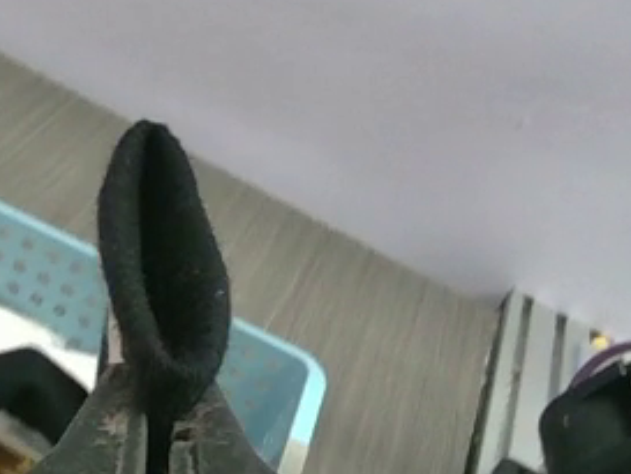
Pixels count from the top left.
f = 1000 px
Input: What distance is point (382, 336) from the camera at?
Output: 72.8 cm
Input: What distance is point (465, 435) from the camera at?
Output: 67.9 cm
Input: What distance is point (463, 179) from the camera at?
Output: 80.4 cm
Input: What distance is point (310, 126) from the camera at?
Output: 80.8 cm
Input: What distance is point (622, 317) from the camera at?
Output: 83.0 cm
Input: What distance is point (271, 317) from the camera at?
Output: 68.9 cm
